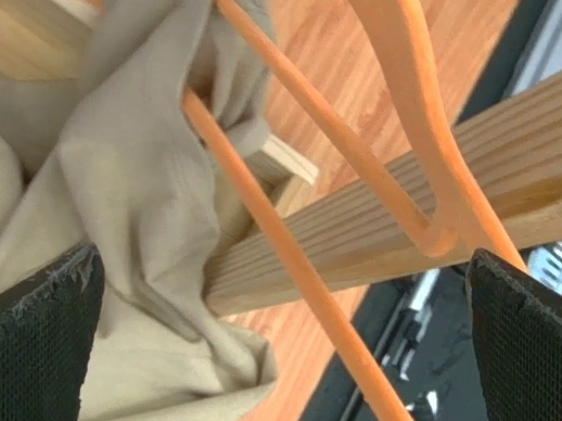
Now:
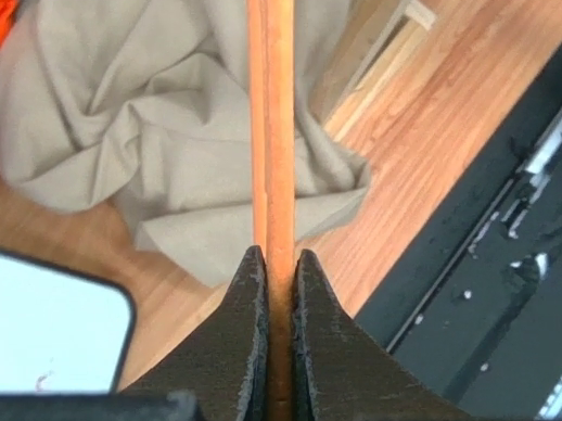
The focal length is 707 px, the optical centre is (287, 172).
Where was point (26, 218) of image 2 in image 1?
out of view
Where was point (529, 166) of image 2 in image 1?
[412, 303]
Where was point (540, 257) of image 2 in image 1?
[431, 395]
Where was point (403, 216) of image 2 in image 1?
[298, 374]
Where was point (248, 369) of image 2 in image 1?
on the gripper
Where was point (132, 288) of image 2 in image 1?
out of view
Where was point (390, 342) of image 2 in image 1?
out of view
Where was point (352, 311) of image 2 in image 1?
out of view
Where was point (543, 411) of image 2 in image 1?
on the gripper
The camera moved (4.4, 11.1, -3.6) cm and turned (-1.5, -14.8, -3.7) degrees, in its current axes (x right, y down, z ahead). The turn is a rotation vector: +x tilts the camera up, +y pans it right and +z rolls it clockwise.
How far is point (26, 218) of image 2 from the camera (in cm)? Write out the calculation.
In image 1: out of view, so can't triangulate
Depth by eye ≈ 51.9 cm
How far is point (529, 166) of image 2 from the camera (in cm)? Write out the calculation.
In image 1: (412, 303)
Lens distortion: small
Corrected for the turn = (412, 303) rotated by (1.5, 14.8, 3.7) degrees = (604, 309)
Disparity in y = 309 - 166 = 143 px
Pixels from centre = 309 - 172 = 137 px
Depth = (focal length · move down - pixels from centre · move ahead) / disparity = (707 · 11.1 - 137 · (-3.6)) / 143 = (7847.7 - (-493.2)) / 143 = 8340.9 / 143 = 58.3 cm
